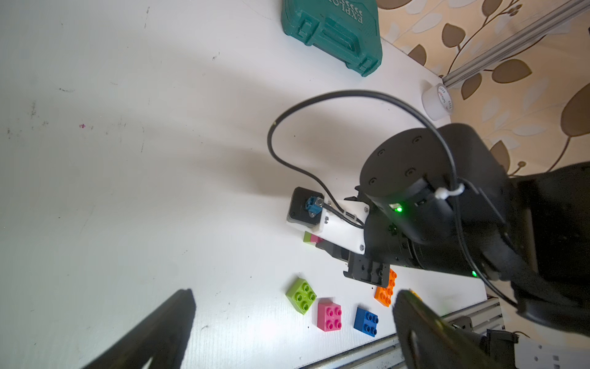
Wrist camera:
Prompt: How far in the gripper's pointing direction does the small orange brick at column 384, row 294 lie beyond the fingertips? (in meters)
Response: About 0.191 meters along the axis.

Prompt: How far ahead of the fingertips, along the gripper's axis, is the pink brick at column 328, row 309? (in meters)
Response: Roughly 0.135 meters ahead of the tips.

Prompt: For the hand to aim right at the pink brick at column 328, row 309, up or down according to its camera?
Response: Camera frame says down.

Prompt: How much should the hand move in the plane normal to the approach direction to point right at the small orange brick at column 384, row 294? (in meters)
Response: To center the small orange brick at column 384, row 294 on the tool axis, the gripper moves 0.171 meters right and 0.255 meters down.

